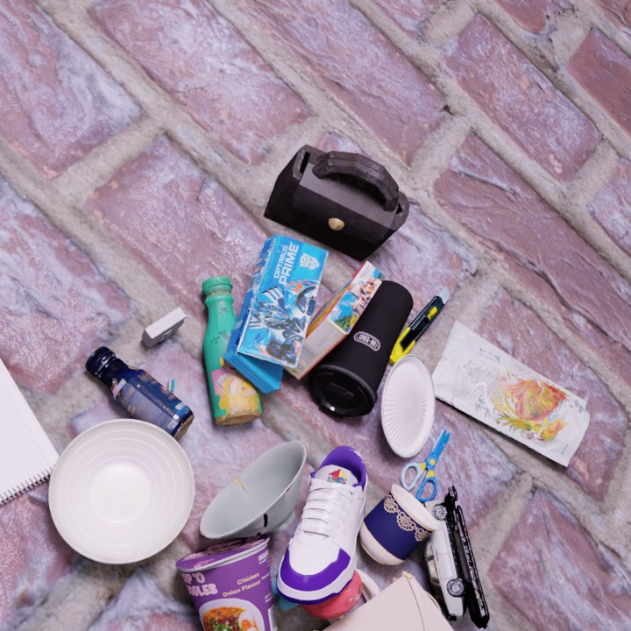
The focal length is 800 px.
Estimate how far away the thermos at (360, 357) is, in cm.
122.4
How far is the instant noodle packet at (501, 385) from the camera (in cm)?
132.9
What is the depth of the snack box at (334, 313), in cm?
116.8
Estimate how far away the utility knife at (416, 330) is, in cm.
132.3
